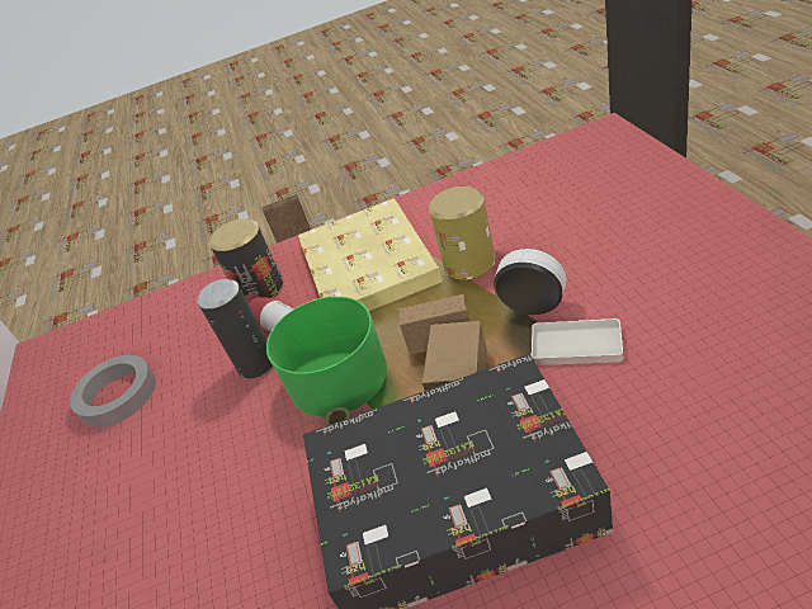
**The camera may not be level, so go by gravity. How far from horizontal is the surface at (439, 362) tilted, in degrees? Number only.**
0

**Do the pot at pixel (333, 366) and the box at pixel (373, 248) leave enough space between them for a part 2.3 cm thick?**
yes

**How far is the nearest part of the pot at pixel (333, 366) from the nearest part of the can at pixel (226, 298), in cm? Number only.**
3.3

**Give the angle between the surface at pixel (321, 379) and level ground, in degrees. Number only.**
90

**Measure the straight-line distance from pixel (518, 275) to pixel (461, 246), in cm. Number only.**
11.1

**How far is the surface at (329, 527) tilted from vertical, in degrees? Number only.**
90

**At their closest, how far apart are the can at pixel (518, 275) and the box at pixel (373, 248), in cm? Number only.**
9.9

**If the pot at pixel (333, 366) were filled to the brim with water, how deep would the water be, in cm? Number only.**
7.4

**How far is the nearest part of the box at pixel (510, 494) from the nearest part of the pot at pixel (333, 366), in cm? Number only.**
7.1

